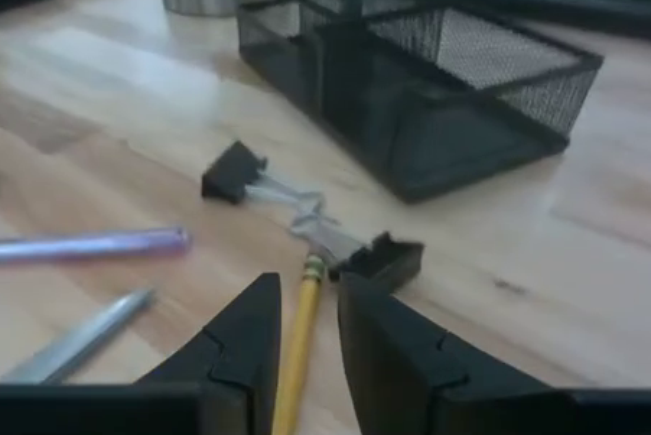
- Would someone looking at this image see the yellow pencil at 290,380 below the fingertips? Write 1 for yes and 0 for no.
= 1
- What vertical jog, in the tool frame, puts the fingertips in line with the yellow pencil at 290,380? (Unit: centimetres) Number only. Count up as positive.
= -5.0
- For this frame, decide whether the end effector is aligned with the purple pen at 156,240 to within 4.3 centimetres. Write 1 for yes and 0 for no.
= 0
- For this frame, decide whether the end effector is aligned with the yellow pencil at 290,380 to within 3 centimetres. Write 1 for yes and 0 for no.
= 0
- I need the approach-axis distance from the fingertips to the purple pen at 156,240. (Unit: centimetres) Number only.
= 8.7
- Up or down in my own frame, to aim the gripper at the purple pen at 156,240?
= down
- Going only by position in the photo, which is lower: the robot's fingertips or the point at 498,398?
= the point at 498,398
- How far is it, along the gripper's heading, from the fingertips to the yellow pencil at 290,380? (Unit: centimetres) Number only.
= 2.8
